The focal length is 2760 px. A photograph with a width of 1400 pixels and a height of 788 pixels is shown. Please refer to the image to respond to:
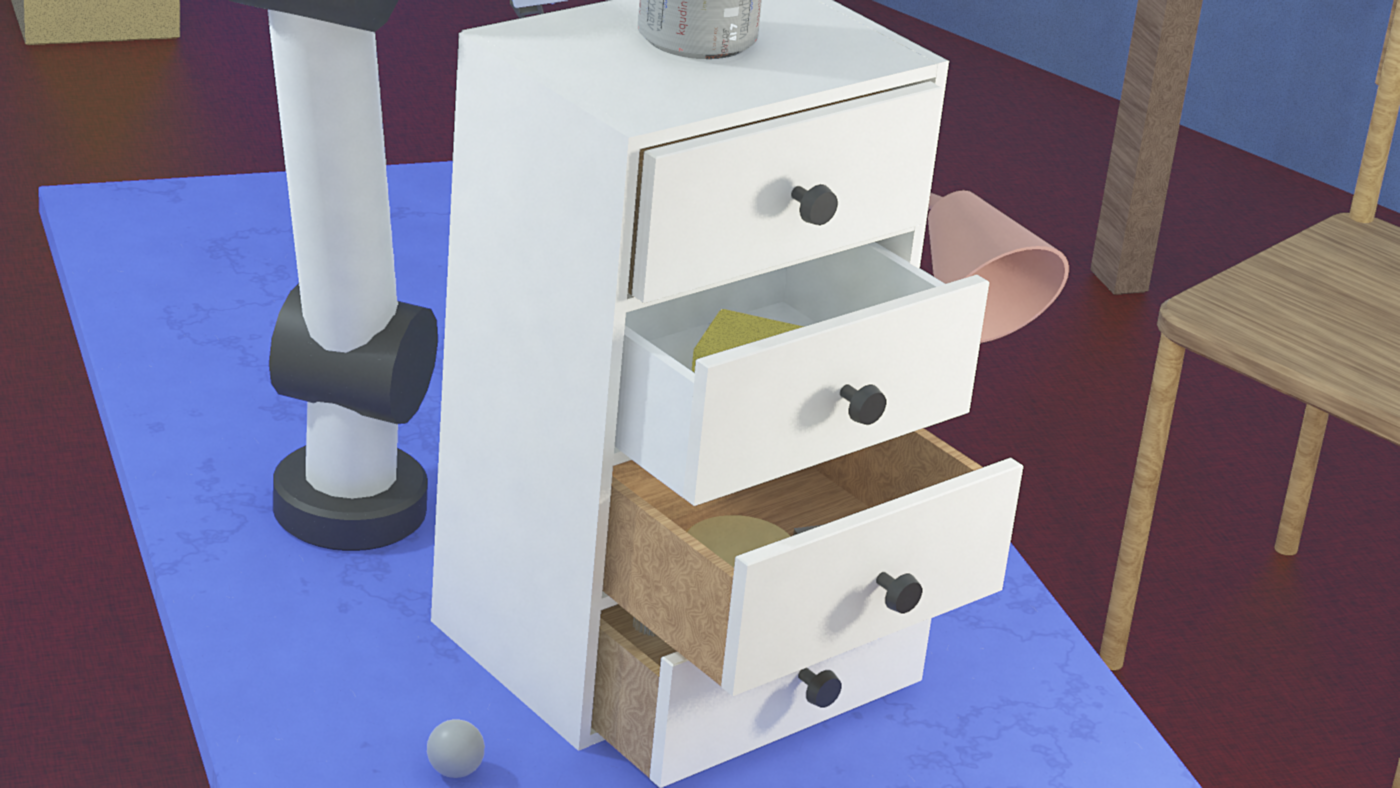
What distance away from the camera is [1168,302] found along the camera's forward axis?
298.3cm

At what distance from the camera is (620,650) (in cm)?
189.2

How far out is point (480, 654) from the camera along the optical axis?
6.609 ft

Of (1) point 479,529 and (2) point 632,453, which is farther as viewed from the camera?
(1) point 479,529

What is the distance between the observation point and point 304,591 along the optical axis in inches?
81.91

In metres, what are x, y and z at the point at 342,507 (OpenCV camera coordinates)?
(-0.275, 0.087, 2.122)

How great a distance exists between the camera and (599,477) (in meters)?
1.830

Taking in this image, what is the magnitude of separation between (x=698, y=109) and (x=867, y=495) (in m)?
0.381

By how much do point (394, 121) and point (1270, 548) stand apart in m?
1.611

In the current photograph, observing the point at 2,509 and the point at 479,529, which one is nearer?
the point at 479,529

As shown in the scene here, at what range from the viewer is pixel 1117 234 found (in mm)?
3990

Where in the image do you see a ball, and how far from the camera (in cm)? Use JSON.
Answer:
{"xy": [455, 748], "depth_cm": 187.5}

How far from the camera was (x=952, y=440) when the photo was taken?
3610mm

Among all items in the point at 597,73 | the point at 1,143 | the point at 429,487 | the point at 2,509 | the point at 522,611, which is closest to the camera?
the point at 597,73

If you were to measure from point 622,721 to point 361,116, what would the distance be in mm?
460

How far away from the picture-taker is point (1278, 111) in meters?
4.461

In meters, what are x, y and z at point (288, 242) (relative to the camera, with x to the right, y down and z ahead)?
(-0.385, -0.142, 2.581)

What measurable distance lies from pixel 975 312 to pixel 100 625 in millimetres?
1514
